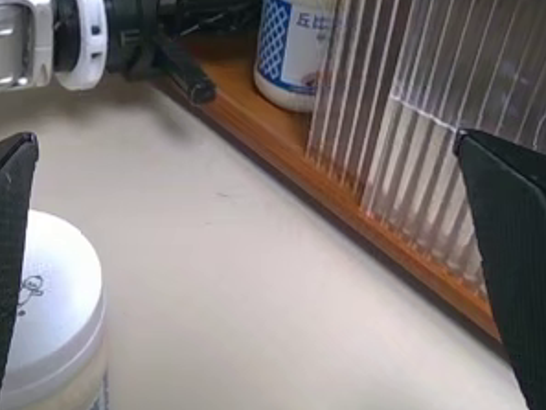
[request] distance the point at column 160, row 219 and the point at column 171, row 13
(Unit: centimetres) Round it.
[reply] 10 cm.
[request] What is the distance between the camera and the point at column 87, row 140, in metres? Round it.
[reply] 0.36 m.
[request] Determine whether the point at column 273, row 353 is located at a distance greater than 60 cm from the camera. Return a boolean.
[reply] False
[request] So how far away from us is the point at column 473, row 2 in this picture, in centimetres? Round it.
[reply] 24 cm.
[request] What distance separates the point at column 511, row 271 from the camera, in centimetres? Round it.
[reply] 10 cm.
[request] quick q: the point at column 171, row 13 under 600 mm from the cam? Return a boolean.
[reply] True
